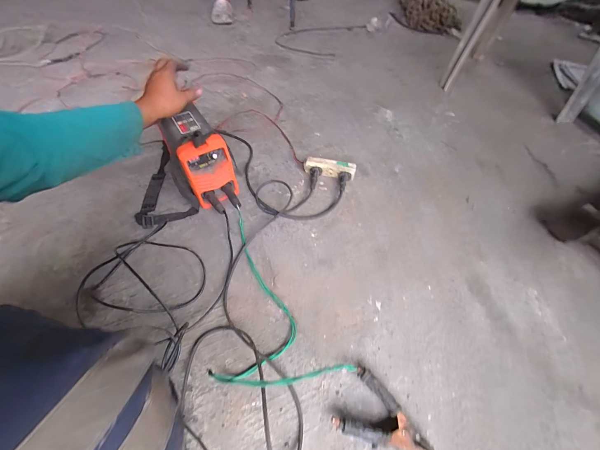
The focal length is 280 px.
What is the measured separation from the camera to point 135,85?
3.549ft

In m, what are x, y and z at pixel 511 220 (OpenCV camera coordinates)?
(0.517, -0.012, 0.681)

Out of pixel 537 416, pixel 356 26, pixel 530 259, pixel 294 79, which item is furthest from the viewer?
pixel 356 26

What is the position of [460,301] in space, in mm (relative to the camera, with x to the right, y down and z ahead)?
(325, 153, 561)

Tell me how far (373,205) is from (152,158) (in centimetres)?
62.8

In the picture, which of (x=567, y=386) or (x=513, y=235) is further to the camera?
(x=513, y=235)

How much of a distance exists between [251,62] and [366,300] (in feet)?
3.670

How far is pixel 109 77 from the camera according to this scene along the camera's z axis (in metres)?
1.101

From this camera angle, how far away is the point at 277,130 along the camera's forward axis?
87.3 centimetres

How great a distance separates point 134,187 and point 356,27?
4.590 feet

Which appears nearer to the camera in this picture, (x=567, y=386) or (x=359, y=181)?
(x=567, y=386)

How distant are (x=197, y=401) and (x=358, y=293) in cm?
33.9

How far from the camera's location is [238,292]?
0.558 m

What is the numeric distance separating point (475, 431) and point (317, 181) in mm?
579

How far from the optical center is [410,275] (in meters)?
0.590

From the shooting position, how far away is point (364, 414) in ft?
1.427

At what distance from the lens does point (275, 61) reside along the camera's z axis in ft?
3.984

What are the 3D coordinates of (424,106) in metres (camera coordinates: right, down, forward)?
(0.455, -0.431, 1.016)

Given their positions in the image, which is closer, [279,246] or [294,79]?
[279,246]

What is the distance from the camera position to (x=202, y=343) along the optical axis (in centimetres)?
50.5

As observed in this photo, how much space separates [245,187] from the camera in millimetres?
729

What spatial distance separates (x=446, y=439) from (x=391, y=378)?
0.106m

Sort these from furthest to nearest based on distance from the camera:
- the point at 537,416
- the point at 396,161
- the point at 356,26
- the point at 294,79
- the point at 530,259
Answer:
1. the point at 356,26
2. the point at 294,79
3. the point at 396,161
4. the point at 530,259
5. the point at 537,416
